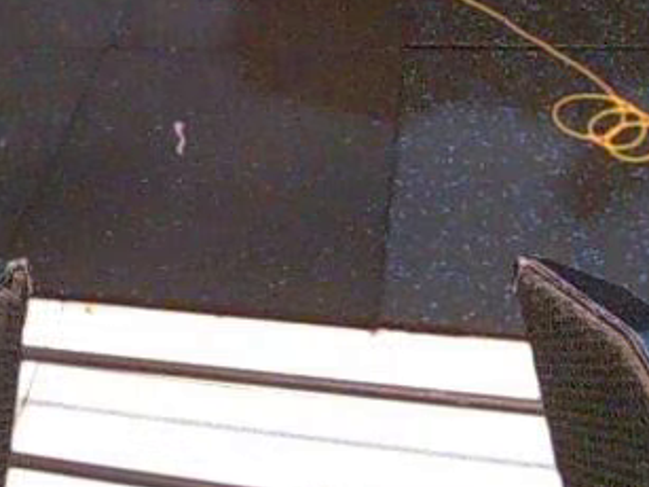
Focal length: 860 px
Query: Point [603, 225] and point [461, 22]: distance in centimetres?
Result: 35.7 centimeters.
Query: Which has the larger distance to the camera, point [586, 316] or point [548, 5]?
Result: Point [548, 5].
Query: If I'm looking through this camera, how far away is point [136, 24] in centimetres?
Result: 119.9 centimeters.
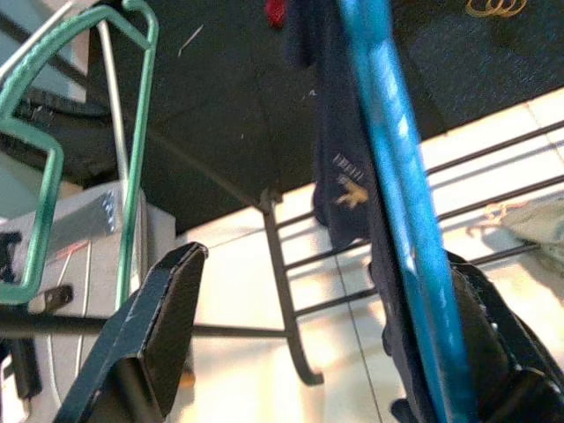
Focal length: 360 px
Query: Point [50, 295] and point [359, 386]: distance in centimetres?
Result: 68.5 centimeters.
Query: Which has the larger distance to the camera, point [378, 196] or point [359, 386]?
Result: Point [359, 386].
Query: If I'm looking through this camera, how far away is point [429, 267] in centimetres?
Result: 7.1 centimeters.
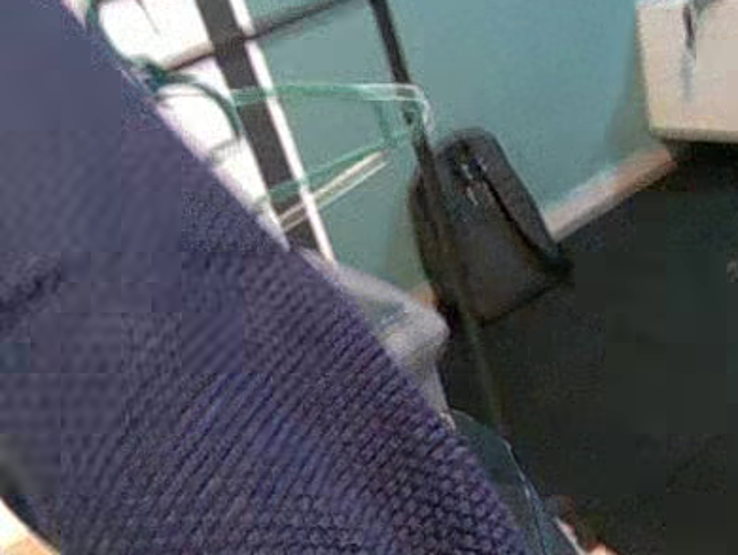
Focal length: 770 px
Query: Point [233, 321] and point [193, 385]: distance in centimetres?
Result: 0.7 centimeters.
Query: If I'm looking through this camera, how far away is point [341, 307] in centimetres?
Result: 7.3 centimeters.
